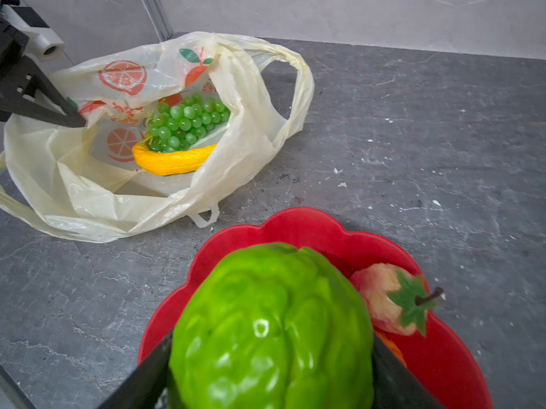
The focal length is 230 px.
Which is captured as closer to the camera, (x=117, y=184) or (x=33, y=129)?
(x=33, y=129)

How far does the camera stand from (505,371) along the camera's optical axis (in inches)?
7.54

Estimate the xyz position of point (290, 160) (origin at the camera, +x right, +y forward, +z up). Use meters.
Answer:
(0.026, 0.350, 0.064)

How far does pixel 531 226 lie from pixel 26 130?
1.886 feet

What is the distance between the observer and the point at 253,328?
6.4cm

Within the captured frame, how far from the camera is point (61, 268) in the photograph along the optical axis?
309 mm

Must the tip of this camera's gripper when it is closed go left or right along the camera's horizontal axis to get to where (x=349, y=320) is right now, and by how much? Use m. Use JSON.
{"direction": "right", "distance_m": 0.025}

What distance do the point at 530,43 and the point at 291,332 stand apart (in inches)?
24.85

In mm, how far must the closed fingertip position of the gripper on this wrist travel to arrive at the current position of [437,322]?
153

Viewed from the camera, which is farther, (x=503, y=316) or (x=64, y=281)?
(x=64, y=281)

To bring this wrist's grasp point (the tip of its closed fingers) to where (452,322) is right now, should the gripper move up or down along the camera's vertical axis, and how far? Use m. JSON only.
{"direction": "down", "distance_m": 0.053}

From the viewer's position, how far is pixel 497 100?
352 millimetres

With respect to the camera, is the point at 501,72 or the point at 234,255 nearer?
the point at 234,255

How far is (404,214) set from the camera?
0.278m

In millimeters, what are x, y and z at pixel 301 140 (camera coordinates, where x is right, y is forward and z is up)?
(45, 369, 96)

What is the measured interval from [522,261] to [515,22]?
1.358 feet

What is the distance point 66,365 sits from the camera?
0.244 meters

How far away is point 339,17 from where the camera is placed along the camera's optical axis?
49.8 centimetres

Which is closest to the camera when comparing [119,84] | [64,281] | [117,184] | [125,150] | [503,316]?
[503,316]

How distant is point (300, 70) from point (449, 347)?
32.6 centimetres

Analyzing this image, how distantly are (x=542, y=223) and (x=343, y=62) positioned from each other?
0.396 meters

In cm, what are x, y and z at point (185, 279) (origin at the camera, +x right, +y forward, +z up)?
(-10.5, 27.5, -8.4)

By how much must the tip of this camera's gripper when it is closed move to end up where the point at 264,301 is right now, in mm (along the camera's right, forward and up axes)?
(-2, -27, 24)

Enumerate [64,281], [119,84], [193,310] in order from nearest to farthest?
[193,310] < [64,281] < [119,84]

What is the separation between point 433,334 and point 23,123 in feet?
1.499

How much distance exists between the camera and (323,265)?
8.5 cm

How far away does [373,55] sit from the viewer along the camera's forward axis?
0.467 metres
